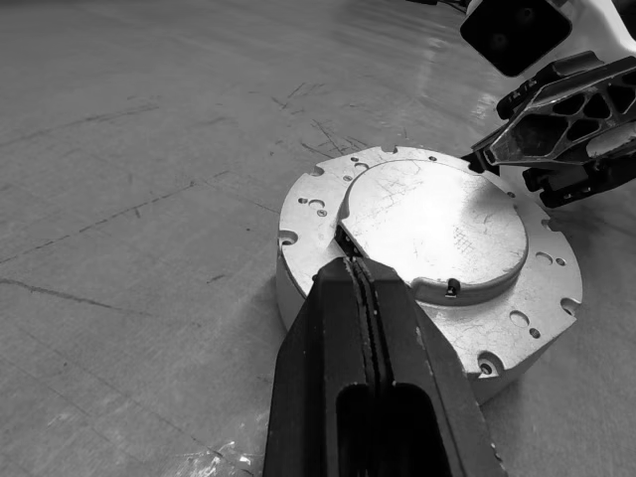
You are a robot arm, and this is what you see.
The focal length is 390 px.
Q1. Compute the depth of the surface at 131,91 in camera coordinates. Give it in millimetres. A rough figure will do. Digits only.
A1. 263

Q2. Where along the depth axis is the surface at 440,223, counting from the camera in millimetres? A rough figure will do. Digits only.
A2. 121

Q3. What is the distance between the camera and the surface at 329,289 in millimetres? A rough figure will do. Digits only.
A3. 77

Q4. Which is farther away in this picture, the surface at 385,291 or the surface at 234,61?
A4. surface at 234,61

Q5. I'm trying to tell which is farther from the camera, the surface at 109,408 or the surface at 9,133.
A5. surface at 9,133

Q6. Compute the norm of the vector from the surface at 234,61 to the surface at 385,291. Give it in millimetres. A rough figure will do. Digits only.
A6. 329

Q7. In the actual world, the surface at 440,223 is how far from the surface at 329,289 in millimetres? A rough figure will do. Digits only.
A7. 58

